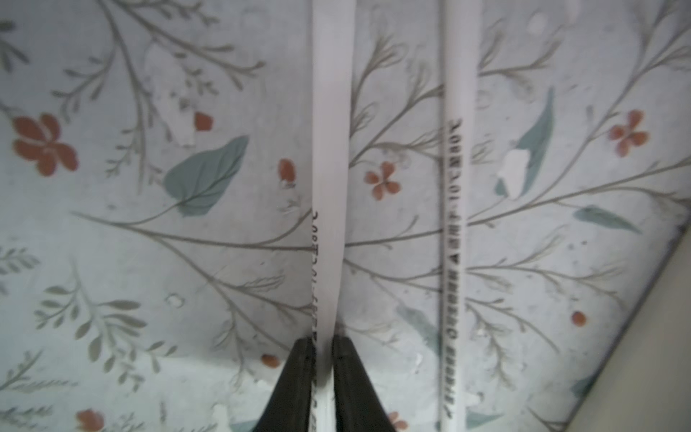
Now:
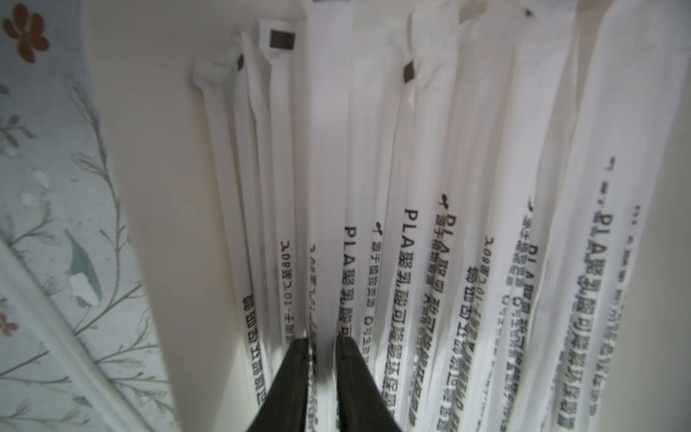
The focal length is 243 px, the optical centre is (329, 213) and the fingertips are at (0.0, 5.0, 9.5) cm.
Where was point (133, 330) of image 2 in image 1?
[531, 244]
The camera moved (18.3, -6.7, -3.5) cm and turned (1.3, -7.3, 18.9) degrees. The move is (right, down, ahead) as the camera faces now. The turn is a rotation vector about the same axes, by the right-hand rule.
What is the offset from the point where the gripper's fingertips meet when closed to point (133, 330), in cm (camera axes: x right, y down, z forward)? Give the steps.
Match in image 1: (531, 244)
Lens distortion: small
With the camera's turn undone = (531, 244) rotated by (-1.3, 7.3, -18.9) degrees = (589, 172)
Shift in x = 589 − 133 = 456 px
Pixels from centre = 589 − 329 = 260 px
Depth = (focal length × move right − pixels from centre × move ahead) ÷ shift = (243 × 18.3 − 260 × (-3.5)) ÷ 456 = (4446.9 − (-910)) ÷ 456 = 5356.9 ÷ 456 = 11.7 cm
Right of the camera ≈ -9.4 cm
Down from the camera ≈ 5.3 cm
From the fingertips = (right, down, depth) − fingertips = (-9.4, 5.3, 11.7) − (0.0, 5.0, 9.5) = (-9.4, 0.3, 2.2) cm
Would the fingertips close on that exact spot? no
